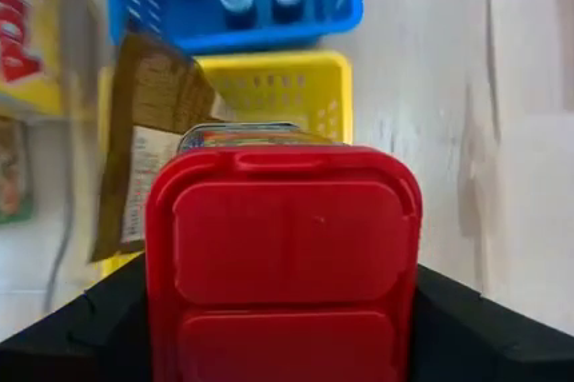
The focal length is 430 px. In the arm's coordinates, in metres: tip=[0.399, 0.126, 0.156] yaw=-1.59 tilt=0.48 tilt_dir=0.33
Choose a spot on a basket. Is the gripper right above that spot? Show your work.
Basket: at (279, 87)
Going straight down, the gripper lands at: (269, 258)
Gap right in the picture ≈ -0.002 m
Gap up in the picture ≈ 0.074 m
Picture right, in the arm's axes = (cos(yaw), sin(yaw)) = (cos(-1.59), sin(-1.59)) = (-0.019, -1.000)
Picture up, in the arm's axes = (-sin(yaw), cos(yaw)) = (1.000, -0.019)
Move = gap right * picture right + gap up * picture up = -0.002 * (-0.019, -1.000) + 0.074 * (1.000, -0.019) = (0.074, 0.001) m
New position = tip + move = (0.399, 0.126) + (0.074, 0.001) = (0.473, 0.127) m
Length of the move = sqrt(0.074^2 + 0.001^2) = 0.074 m
Lined up (within 0.02 m)? 0.074 >= 0.02, so no
